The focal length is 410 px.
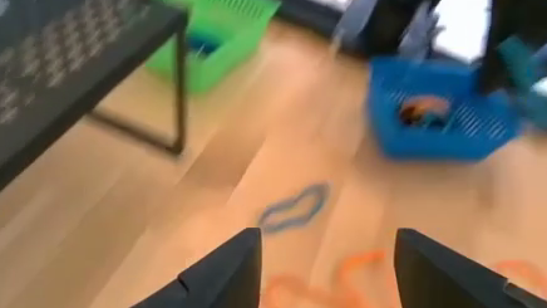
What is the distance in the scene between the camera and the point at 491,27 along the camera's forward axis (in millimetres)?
251

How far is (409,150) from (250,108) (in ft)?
0.588

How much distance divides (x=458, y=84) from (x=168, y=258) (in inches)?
15.54

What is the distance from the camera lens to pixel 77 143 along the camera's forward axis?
15.12 inches

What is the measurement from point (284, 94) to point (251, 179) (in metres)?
0.134

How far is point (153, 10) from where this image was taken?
0.275 m

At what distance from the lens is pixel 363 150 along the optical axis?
0.448 meters

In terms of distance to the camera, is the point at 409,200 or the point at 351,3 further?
the point at 351,3

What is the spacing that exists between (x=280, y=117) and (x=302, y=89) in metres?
0.060

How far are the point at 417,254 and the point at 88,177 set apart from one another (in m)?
0.336

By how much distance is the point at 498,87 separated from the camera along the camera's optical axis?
27.1 centimetres

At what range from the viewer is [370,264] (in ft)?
1.166

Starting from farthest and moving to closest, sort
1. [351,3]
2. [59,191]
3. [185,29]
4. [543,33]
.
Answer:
[351,3] → [59,191] → [185,29] → [543,33]

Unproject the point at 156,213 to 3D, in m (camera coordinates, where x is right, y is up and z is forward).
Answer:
(-0.101, -0.051, 0.351)

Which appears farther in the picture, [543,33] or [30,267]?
[30,267]

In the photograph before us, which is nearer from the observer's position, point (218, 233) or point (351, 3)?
point (218, 233)

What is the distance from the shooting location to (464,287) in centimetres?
6.9

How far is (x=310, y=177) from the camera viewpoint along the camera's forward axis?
1.343 feet

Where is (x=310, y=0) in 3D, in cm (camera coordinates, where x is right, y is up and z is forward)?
(5.5, 22.4, 60.5)

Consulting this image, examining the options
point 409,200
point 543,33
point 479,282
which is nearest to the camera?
point 479,282

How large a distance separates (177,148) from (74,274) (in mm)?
141

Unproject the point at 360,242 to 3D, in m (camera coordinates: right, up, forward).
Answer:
(0.081, -0.081, 0.370)

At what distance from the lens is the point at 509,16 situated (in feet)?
0.795
